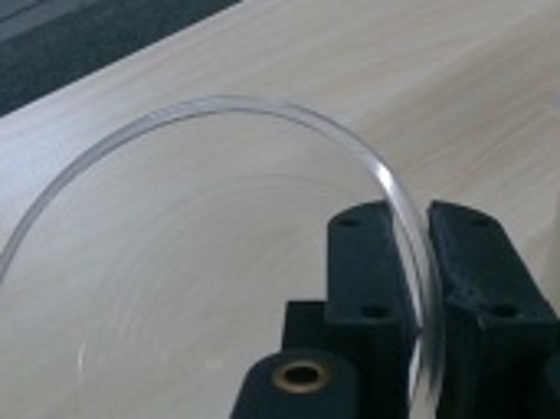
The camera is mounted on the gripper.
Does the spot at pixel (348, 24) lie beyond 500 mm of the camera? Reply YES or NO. NO.
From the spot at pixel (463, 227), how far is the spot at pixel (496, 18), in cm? 31 cm.
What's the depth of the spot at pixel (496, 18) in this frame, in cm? 38 cm.
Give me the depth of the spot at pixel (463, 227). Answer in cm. 11 cm.
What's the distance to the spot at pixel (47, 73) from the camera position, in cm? 145 cm.
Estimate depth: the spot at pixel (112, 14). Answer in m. 1.55 m.
